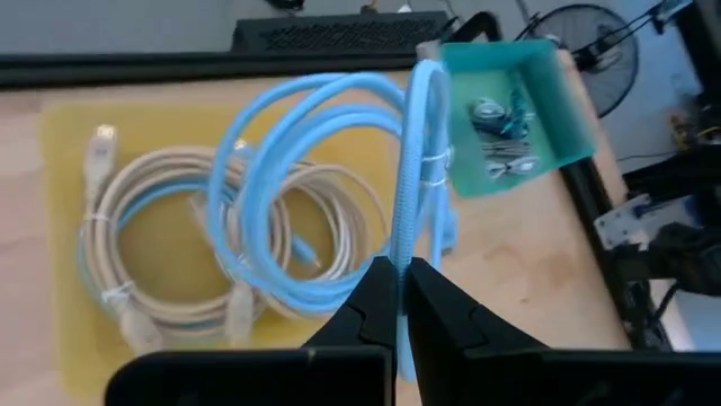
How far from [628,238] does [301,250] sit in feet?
1.720

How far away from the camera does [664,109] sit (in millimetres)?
2032

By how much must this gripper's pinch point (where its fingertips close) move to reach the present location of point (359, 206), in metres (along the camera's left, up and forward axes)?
(0.014, 0.019, 0.254)

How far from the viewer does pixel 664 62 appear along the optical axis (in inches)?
84.44

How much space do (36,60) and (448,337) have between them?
35.4cm

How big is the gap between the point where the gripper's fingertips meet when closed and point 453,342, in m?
0.049

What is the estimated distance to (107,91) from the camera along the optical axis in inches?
11.50

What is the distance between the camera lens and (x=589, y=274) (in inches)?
21.24

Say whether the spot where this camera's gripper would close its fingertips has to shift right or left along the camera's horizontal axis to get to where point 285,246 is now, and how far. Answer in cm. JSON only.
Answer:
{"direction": "left", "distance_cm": 7.3}

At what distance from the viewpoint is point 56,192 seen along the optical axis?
10.32 inches

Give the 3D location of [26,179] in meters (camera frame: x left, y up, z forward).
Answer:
(0.239, 0.019, 0.256)

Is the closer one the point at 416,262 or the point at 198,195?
the point at 416,262

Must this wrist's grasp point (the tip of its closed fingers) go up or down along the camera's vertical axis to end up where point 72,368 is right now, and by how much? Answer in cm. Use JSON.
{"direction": "down", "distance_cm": 9.0}

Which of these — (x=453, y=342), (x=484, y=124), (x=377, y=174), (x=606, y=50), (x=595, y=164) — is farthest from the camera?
(x=606, y=50)

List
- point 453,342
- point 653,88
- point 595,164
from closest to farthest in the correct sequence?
point 453,342
point 595,164
point 653,88

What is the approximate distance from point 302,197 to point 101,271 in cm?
16.5

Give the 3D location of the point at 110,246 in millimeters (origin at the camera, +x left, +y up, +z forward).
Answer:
(171, -27, 244)

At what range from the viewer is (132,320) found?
235mm

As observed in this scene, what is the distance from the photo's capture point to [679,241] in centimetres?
49.1

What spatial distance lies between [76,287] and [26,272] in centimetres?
3.0

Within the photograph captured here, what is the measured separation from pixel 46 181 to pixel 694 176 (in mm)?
891

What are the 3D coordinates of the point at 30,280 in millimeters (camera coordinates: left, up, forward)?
(225, -50, 245)

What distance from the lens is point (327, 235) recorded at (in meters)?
0.351

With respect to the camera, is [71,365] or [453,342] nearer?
[453,342]

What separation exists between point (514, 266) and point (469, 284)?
84mm

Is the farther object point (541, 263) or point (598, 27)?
point (598, 27)

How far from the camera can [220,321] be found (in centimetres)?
27.3
